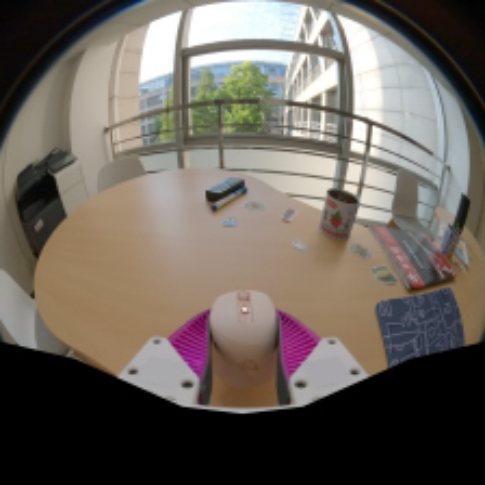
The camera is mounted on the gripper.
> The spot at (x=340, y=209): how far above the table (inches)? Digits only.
2.7
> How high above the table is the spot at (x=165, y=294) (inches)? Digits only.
0.0
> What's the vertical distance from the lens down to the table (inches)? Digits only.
8.4
